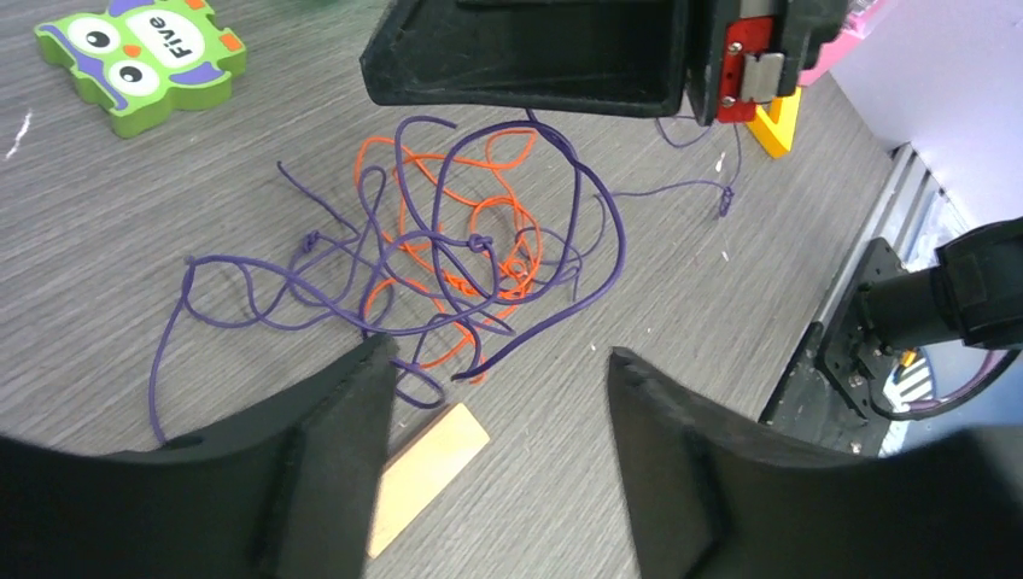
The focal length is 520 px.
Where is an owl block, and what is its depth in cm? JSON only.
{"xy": [147, 53], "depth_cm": 23.0}
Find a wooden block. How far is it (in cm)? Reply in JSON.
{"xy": [424, 467], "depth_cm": 24.0}
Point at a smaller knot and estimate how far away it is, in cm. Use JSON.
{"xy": [478, 240], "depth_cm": 30.2}
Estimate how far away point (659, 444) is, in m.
0.097
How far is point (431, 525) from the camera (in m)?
0.247
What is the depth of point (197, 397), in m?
0.218
